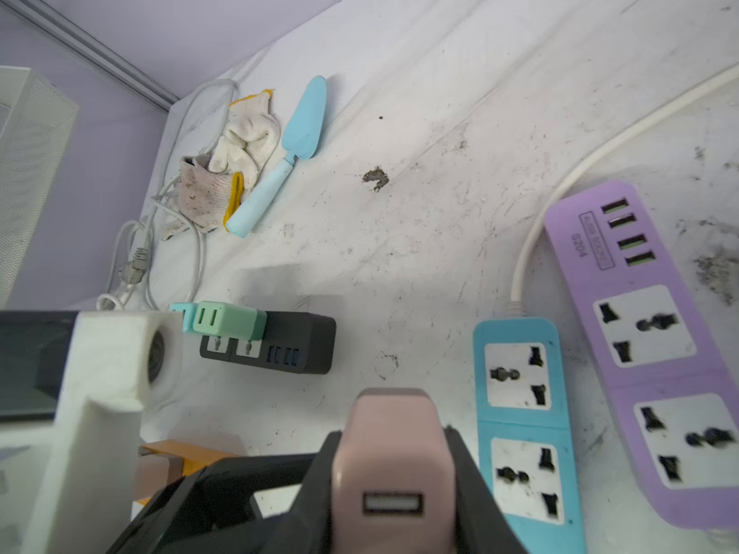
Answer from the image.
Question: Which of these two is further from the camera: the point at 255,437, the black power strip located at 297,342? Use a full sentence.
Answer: Of the point at 255,437 and the black power strip located at 297,342, the one with the larger depth is the point at 255,437.

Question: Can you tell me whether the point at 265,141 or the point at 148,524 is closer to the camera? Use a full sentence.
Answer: Of the point at 265,141 and the point at 148,524, the one in front from the camera's view is the point at 148,524.

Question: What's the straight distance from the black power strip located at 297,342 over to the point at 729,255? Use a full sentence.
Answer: The black power strip located at 297,342 and the point at 729,255 sit about 0.293 meters from each other.

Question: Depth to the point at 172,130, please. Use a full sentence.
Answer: The depth at the point at 172,130 is 0.624 meters.

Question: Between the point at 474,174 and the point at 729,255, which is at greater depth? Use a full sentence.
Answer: Given the point at 474,174 and the point at 729,255, the farther one from the lens is the point at 474,174.

